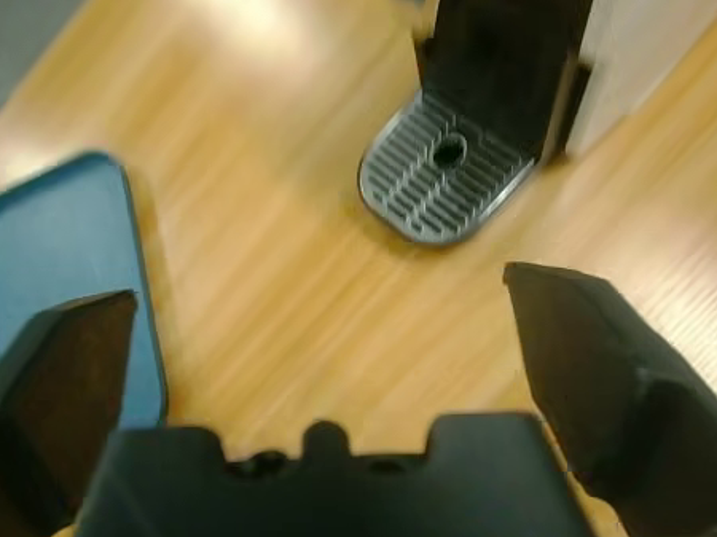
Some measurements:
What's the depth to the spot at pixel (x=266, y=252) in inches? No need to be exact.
Approx. 13 in
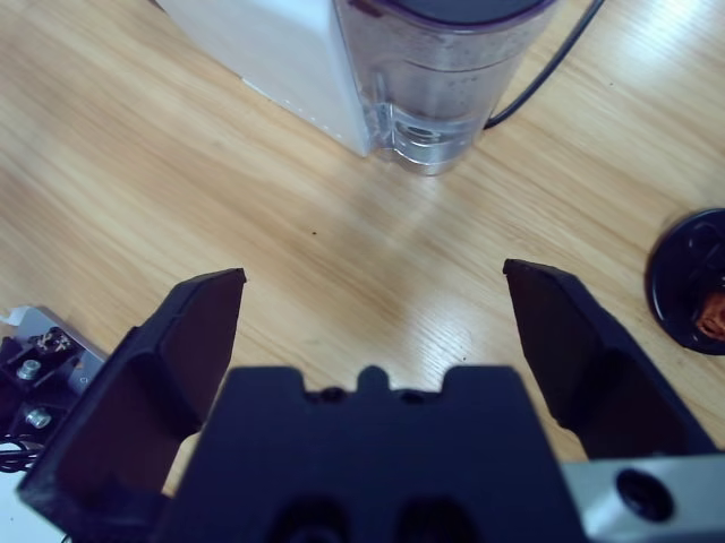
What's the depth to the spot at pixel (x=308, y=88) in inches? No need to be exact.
Approx. 8 in
